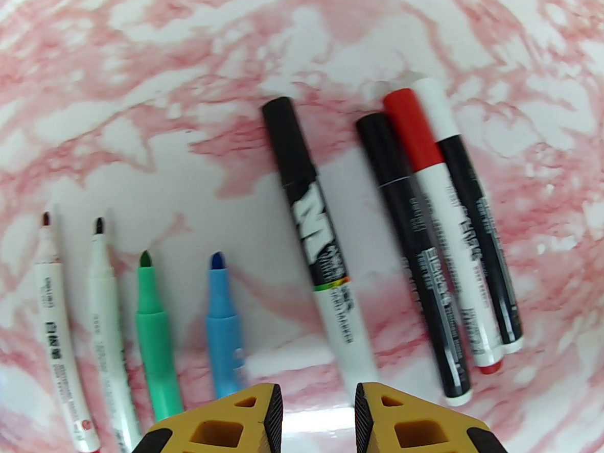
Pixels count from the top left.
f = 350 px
- From the viewpoint of someone looking back toward the camera, is the slimmer black cap at <294, 163> left of the red cap at <402, 107>?
- no
- From the camera's view, which side of the slimmer black cap at <294, 163> should you push, right or left, to slide it away from the white cap at <427, 89>?
- right
- From the camera's view, if a tape measure were pulled out from the gripper to reach the red cap at <402, 107>, which way would it extend, left or right?
- right
